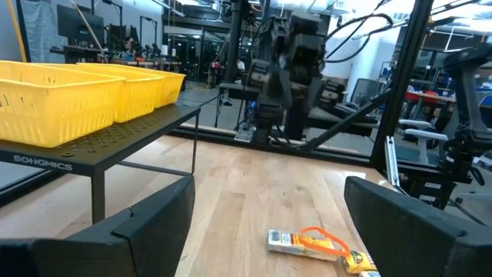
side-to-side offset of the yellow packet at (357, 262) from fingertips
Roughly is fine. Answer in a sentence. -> I'd say 13 cm to the right.
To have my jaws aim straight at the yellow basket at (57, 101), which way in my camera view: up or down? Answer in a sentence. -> Go up.
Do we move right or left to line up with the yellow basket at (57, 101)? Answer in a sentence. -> I'm going with left.
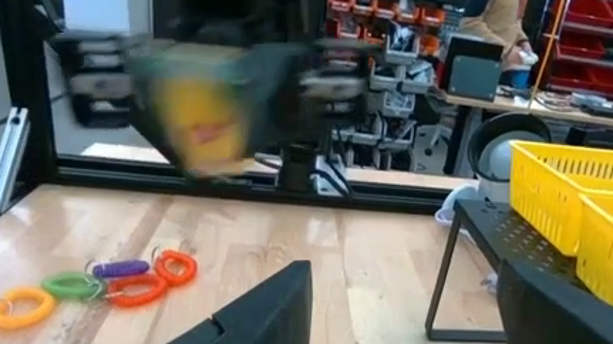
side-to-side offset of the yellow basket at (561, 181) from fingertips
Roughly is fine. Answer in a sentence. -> I'd say 13 cm to the right.
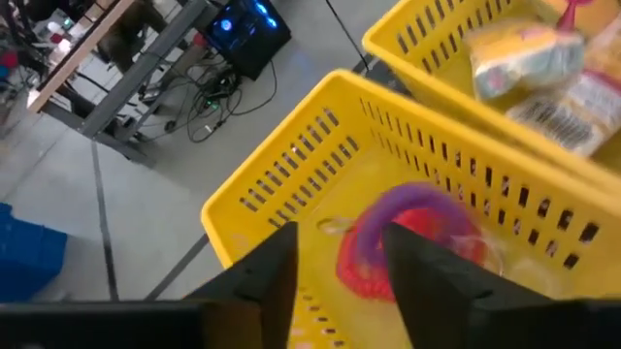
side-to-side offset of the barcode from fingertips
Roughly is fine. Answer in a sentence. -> I'd say 8 cm to the right.
